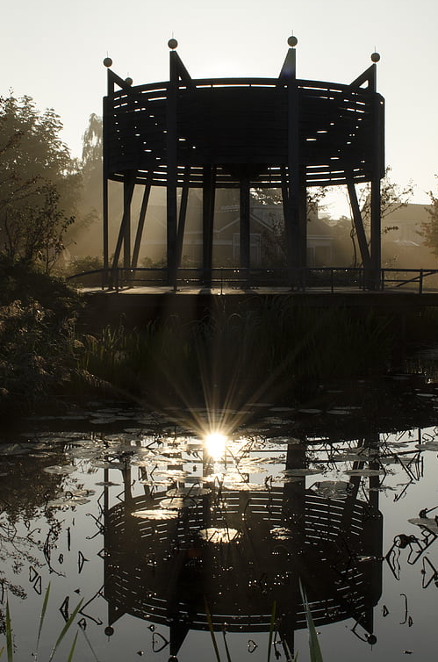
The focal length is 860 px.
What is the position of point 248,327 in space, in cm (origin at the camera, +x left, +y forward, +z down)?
(-44, 1267, -5)

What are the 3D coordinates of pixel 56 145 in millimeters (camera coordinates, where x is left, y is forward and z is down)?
(10900, 57802, -12469)

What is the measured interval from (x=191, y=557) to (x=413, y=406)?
20.1 ft

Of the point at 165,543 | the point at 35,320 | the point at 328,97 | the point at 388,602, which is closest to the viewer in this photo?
the point at 388,602

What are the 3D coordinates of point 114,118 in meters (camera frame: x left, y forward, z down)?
(2.45, 20.19, -5.00)

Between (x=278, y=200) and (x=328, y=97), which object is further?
(x=278, y=200)

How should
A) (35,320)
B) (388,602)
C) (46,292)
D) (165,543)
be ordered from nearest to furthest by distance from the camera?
(388,602) → (165,543) → (35,320) → (46,292)

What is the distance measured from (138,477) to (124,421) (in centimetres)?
229

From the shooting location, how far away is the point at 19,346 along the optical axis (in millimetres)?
10076

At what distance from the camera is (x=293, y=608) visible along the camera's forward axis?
4196mm

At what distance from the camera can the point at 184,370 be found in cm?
1185

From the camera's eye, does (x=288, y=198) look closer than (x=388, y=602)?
No

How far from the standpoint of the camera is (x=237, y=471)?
22.8 feet

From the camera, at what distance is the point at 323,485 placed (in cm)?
641

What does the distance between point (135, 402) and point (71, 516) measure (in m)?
4.56

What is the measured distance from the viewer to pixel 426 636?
12.5 feet

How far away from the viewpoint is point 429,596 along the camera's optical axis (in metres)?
4.35

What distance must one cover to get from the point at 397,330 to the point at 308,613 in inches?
636

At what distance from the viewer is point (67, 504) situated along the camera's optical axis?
608 centimetres

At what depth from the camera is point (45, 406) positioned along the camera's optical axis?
10.2 metres

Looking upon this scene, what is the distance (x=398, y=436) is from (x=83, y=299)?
736 cm

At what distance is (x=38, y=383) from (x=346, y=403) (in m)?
3.72

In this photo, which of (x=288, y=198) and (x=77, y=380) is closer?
(x=77, y=380)
